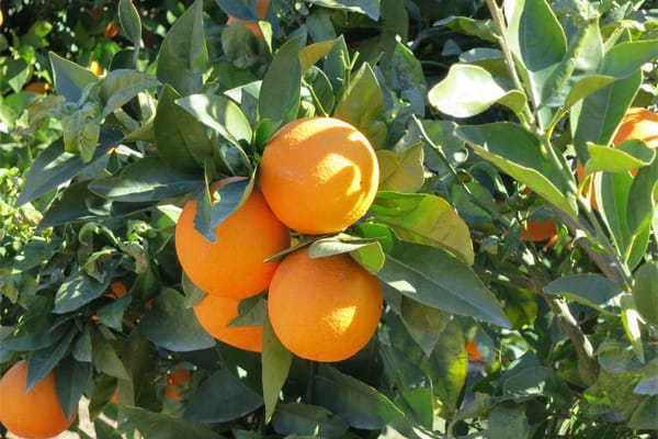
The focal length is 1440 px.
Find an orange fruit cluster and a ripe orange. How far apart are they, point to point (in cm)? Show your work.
Orange fruit cluster: at (261, 229), depth ≈ 98.2 cm
Ripe orange: at (231, 248), depth ≈ 97.0 cm
Gap in the image plane ≈ 2.3 cm
Depth gap = 98.2 − 97.0 = 1.2 cm
Distance = √(gap in the image plane² + depth gap²) = √(2.3² + 1.2²) = 2.6 cm
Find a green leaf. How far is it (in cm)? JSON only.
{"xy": [440, 282], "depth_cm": 98.7}
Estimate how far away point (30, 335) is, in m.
1.26
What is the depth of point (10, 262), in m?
1.29
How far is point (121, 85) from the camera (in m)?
1.01
